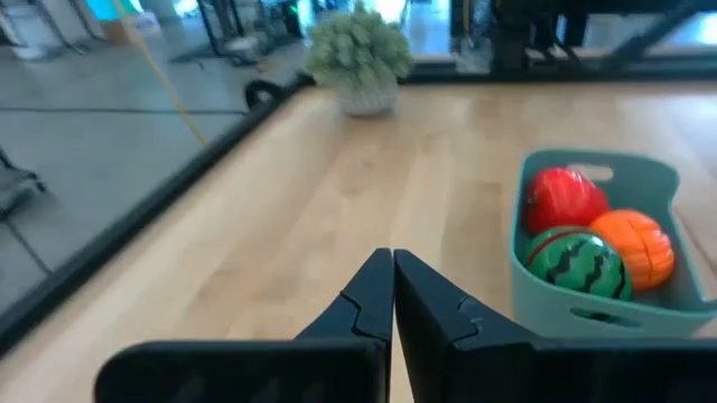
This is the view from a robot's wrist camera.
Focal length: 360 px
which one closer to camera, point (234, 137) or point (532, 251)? Point (532, 251)
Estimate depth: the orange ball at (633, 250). 223 millimeters
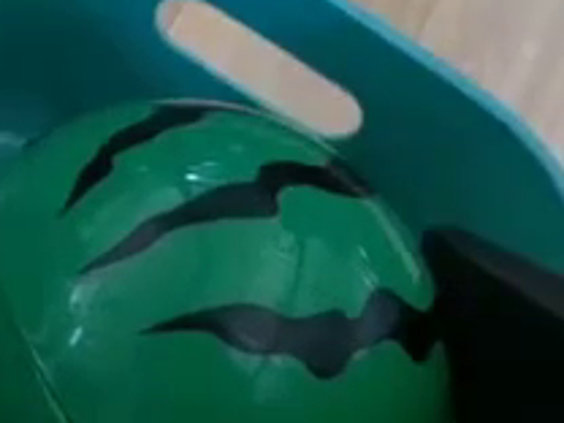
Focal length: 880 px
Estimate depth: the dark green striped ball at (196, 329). 80 millimeters
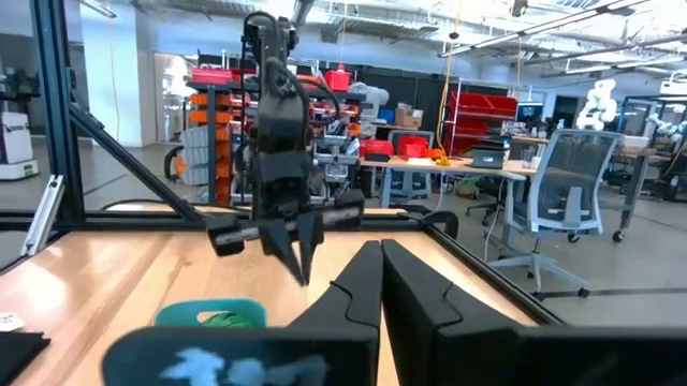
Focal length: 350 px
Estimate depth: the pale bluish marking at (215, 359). 35 millimeters
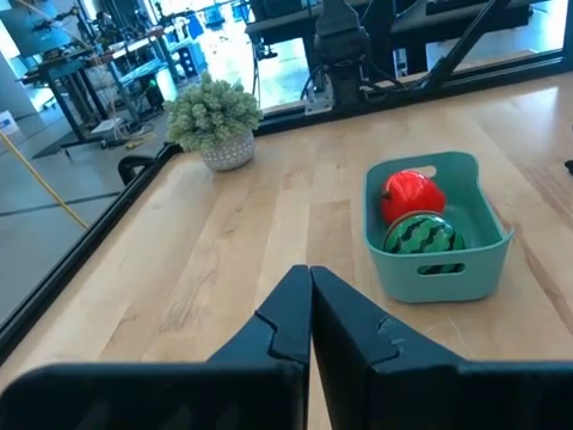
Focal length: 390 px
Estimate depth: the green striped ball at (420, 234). 296 millimeters
